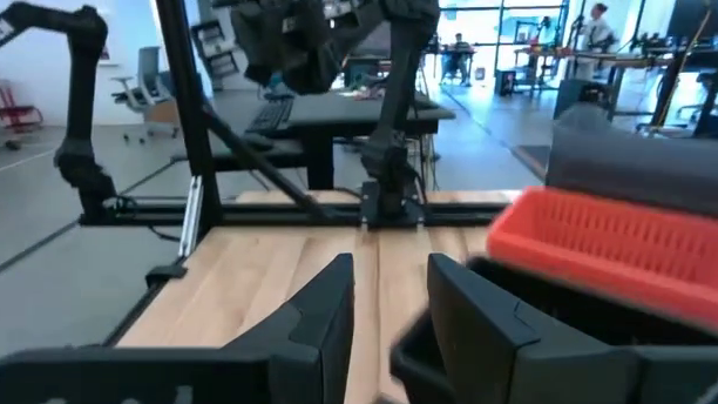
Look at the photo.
Is it the orange basket at pixel (622, 253) or the spot at (228, 260) that's closer to the camera? Answer: The orange basket at pixel (622, 253) is nearer the lens.
Depth to the spot at (224, 231), please. [m] Answer: Roughly 0.75 m from the viewpoint.
I need to know which is nearer the camera, the spot at (677, 167) or the spot at (496, 176). Answer: the spot at (677, 167)
What's the 3D distance the orange basket at pixel (622, 253) to the spot at (677, 167) (m)? Answer: They're about 0.08 m apart.
Distance of the spot at (481, 140) from the lens (m)? Answer: Around 4.09 m.
